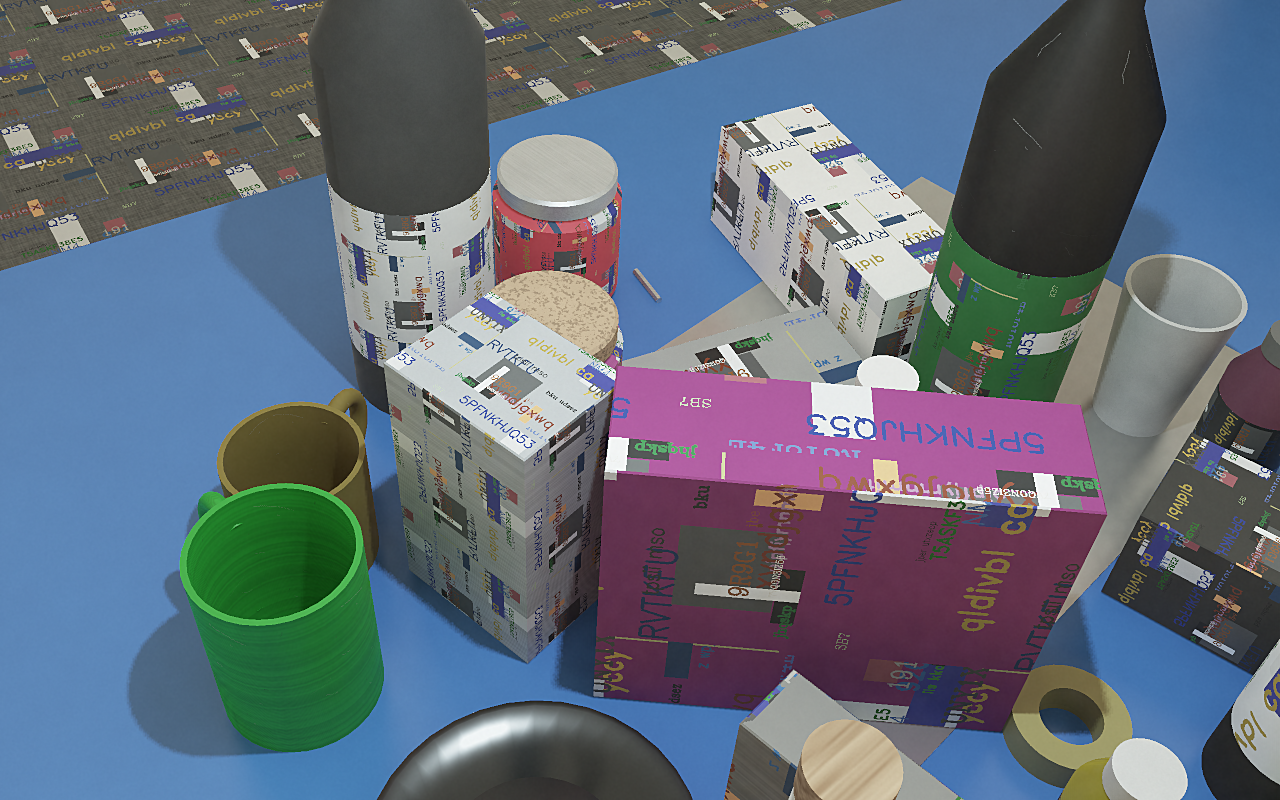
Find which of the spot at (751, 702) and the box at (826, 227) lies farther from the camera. the box at (826, 227)
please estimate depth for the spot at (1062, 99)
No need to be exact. about 602 mm
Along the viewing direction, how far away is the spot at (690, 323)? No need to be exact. about 854 mm
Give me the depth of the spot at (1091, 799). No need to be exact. about 534 mm
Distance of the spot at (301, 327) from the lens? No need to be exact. about 831 mm
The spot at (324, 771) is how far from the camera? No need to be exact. about 616 mm
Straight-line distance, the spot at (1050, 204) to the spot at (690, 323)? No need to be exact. about 284 mm
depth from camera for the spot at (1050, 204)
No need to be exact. about 630 mm
